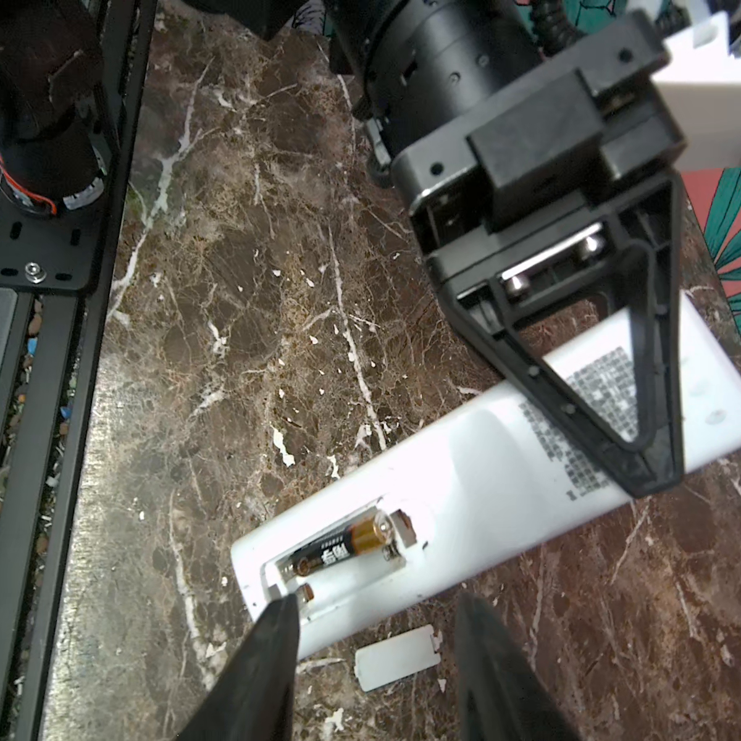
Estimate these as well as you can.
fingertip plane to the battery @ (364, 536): 4 cm
